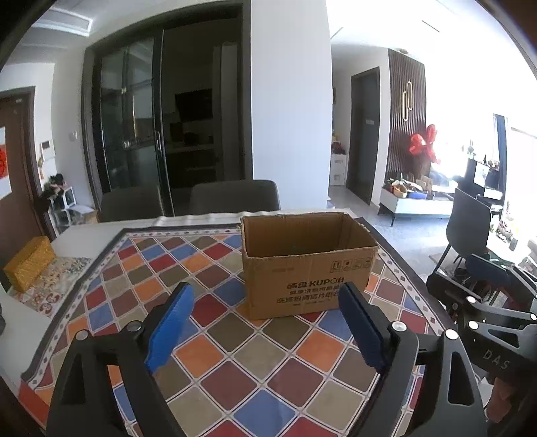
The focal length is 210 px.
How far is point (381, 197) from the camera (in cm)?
237.6
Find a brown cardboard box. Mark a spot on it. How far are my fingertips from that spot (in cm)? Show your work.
Where the fingertips would meet: at (265, 282), depth ≈ 13.1 cm
Brown cardboard box: at (297, 260), depth ≈ 30.1 cm
Forward = object depth − fingertip depth = 30.1 − 13.1 = 17.0 cm
Right of the fingertips ≈ 4.7 cm
Down from the fingertips ≈ 1.2 cm
Total distance = √(forward² + right² + down²) = √(17.0² + 4.7² + 1.2²) = 17.7 cm
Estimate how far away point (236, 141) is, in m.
1.492
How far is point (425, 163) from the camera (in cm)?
202.8
